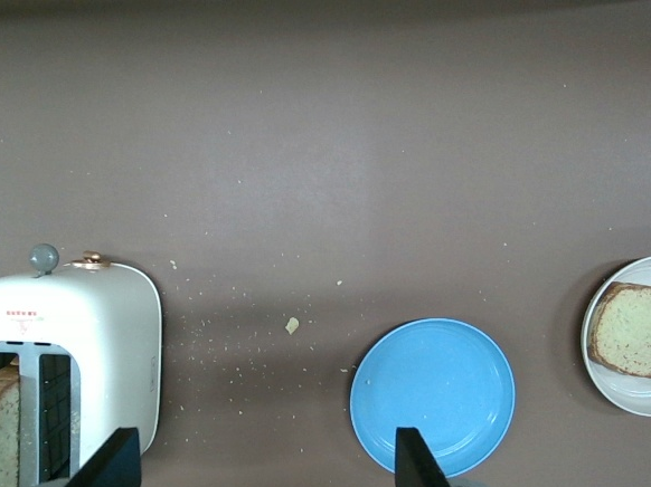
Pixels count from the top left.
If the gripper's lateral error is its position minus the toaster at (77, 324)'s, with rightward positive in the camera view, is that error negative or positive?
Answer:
Positive
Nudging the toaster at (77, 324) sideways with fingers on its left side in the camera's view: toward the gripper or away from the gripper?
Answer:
Toward the gripper
